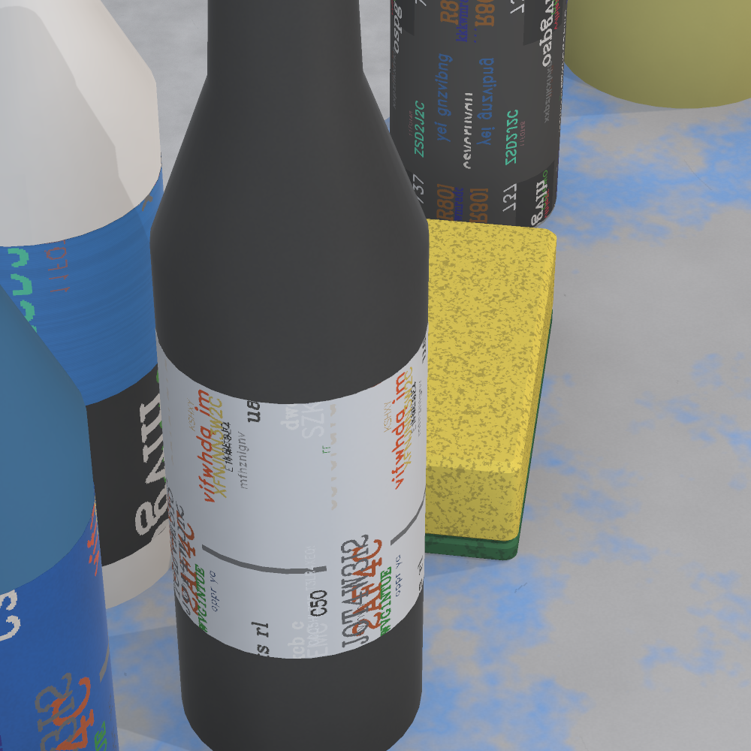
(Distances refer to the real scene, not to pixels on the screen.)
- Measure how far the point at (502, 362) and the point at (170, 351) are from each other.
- Around 15.6 cm, point to point.
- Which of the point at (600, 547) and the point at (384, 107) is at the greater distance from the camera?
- It's the point at (384, 107).
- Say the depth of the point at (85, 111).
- It's roughly 54.5 cm from the lens.
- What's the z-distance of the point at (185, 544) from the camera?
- Roughly 55.4 cm from the viewpoint.
